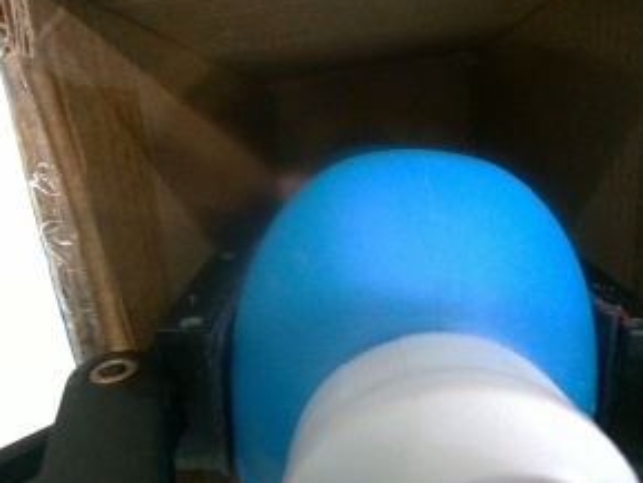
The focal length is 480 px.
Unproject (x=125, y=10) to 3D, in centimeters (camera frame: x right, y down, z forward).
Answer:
(-3.4, -4.0, 8.6)

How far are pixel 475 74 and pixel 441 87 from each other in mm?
15

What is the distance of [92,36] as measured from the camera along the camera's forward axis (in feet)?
0.26

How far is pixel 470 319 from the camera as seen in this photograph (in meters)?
0.07

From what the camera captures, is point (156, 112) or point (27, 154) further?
point (156, 112)

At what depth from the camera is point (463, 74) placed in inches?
8.21

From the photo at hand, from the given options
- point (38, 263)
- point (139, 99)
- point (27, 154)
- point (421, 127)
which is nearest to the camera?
point (27, 154)

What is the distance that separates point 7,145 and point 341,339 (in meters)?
0.25

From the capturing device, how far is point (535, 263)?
0.07m

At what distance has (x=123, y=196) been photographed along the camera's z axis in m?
0.09

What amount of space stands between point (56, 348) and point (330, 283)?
25.4 centimetres

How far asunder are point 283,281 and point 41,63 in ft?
0.14

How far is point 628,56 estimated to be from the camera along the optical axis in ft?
0.30

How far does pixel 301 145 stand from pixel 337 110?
0.02 m

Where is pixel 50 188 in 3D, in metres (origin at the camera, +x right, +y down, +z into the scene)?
(-0.037, -0.007, 0.069)

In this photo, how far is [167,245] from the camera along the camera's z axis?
83 mm

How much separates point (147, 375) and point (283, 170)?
166mm

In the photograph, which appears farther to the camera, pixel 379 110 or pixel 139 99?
pixel 379 110

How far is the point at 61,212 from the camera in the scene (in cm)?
7.0

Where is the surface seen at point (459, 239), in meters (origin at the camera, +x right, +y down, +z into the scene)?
(0.021, 0.000, 0.071)

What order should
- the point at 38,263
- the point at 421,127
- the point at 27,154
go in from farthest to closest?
the point at 38,263 → the point at 421,127 → the point at 27,154

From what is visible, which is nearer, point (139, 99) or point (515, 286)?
point (515, 286)

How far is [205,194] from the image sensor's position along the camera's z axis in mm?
108
